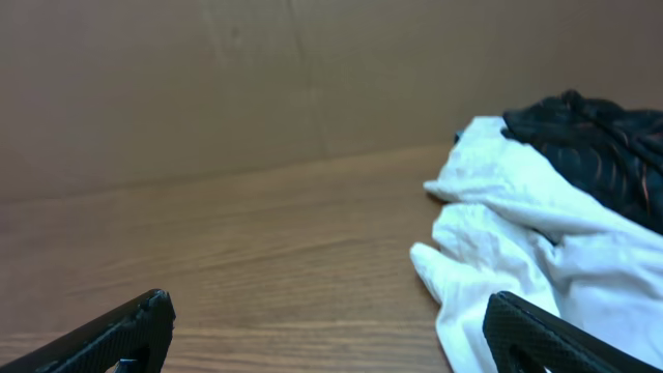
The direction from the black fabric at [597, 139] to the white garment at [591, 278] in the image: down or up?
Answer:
down
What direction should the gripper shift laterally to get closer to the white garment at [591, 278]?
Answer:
right
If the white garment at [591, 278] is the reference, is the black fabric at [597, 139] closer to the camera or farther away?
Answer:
farther
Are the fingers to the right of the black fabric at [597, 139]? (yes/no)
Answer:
No
